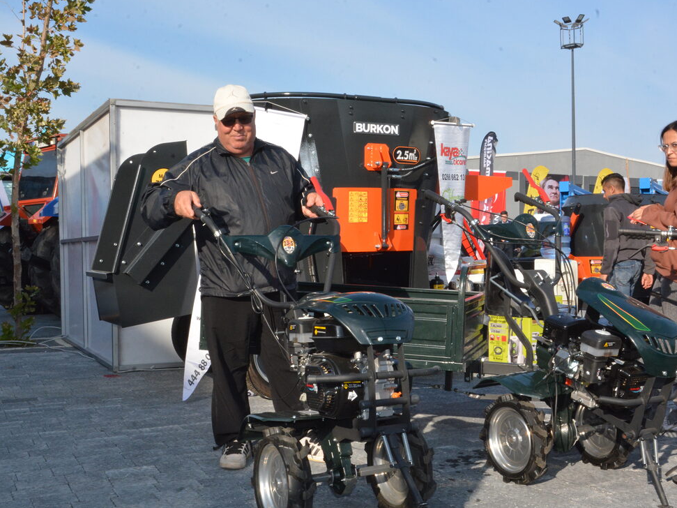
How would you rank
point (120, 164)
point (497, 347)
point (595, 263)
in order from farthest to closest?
point (595, 263) > point (120, 164) > point (497, 347)

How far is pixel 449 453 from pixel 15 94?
7.26 metres

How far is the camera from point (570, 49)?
30.6 meters

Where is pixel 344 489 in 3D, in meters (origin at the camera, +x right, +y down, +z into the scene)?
(0.03, 0.96, 3.35)

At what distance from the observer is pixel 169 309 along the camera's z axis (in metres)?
6.91

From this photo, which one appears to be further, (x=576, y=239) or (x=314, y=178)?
(x=576, y=239)

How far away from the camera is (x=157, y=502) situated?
3.92 meters

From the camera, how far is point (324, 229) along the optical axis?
7.47 m

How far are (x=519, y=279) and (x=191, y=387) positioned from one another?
2645 mm

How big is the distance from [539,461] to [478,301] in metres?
1.78

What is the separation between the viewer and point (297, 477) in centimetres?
323

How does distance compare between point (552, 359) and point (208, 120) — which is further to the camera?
point (208, 120)

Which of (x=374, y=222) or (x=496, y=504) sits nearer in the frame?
(x=496, y=504)

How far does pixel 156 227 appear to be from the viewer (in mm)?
4288

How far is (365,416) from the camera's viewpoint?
3269 millimetres

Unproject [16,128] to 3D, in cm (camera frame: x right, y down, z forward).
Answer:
(-379, -147, 972)

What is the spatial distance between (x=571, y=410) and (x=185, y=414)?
2.94m

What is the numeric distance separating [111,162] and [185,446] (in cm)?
342

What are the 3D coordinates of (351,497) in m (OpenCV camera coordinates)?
(0.06, 1.17, 3.95)

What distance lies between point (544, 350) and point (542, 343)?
42mm

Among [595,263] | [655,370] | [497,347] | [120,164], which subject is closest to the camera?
[655,370]

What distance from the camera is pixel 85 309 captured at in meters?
8.97

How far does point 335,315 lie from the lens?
3.29 meters
